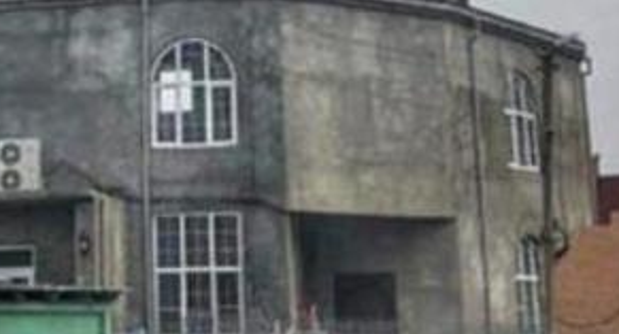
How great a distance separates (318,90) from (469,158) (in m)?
4.54

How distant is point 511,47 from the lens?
37183 millimetres

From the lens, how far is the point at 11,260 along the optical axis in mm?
30263

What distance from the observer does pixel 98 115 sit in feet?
106

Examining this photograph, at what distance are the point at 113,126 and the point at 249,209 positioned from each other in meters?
3.73

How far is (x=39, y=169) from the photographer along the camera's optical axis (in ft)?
105

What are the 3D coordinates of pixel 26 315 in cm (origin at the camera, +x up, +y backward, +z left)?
(-226, -2109, 429)

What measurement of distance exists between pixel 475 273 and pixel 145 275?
8.14 m

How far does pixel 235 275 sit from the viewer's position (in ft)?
103

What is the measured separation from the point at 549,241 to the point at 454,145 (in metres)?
3.33

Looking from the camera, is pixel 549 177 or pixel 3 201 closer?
pixel 3 201

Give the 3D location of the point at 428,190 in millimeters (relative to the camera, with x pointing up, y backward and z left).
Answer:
(-557, -33228, -2833)

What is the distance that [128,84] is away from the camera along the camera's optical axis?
3225cm

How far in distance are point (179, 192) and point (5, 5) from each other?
624 centimetres

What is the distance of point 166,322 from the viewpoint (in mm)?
31419

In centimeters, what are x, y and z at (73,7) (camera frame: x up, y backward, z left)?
(376, -3281, 556)

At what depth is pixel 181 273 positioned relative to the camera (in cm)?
3150

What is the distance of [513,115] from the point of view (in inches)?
1451

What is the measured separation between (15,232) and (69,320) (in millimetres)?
8585
